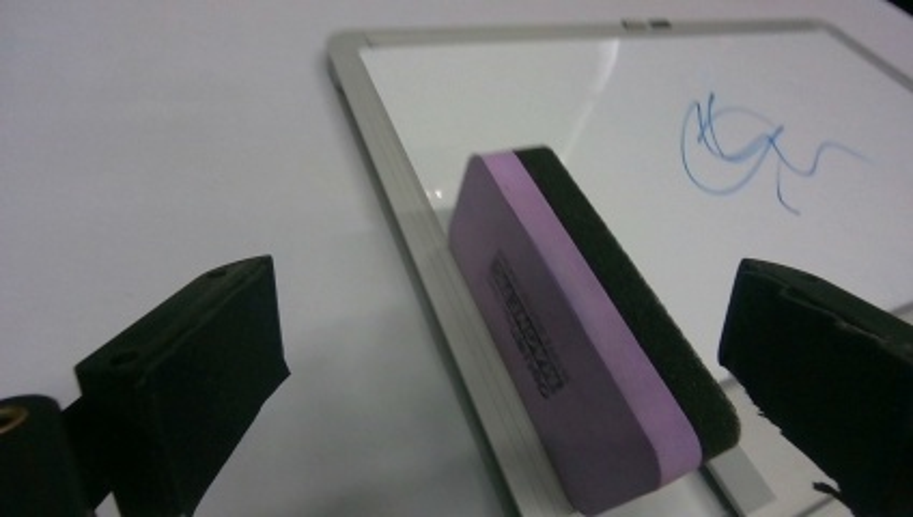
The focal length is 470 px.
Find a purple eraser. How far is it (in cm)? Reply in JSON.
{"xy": [610, 421], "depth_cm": 11.9}
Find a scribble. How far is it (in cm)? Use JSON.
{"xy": [743, 158], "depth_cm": 27.0}
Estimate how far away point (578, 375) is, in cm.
12.8
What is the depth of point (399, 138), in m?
0.23
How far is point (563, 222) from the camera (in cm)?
14.3
